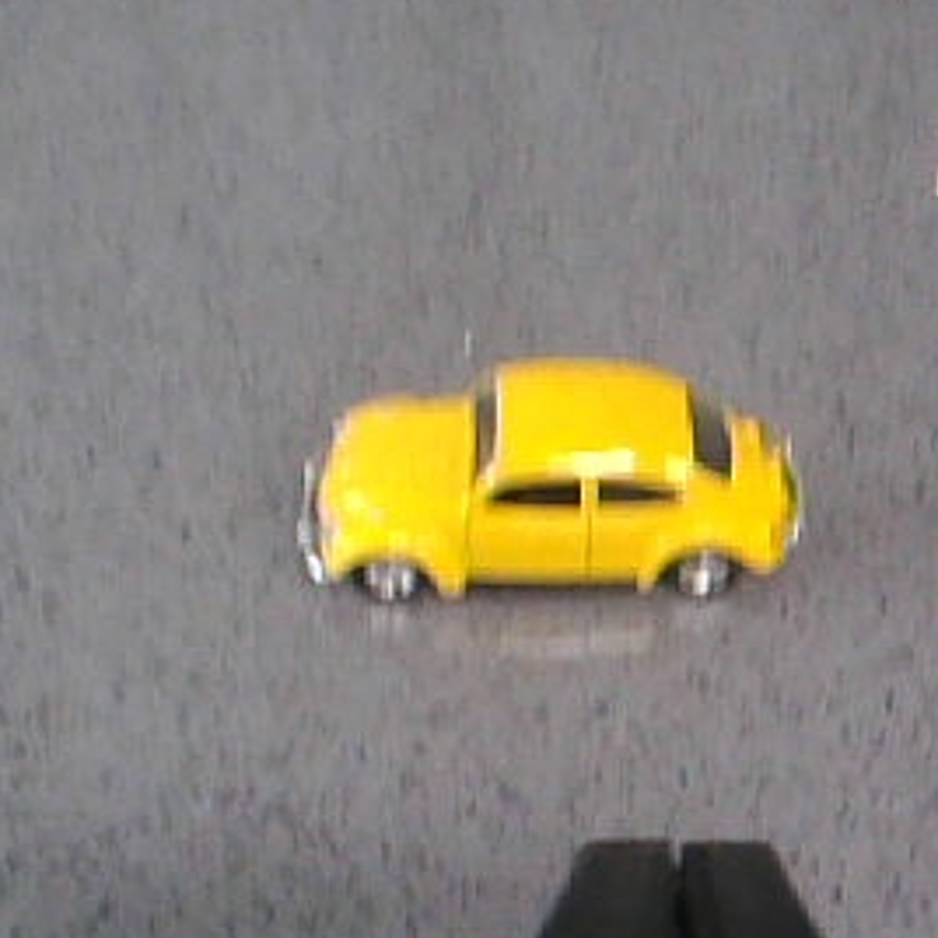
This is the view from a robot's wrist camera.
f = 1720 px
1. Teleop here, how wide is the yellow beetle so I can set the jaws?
5.0 cm
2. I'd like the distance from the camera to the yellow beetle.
36.7 cm
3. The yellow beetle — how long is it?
10.9 cm
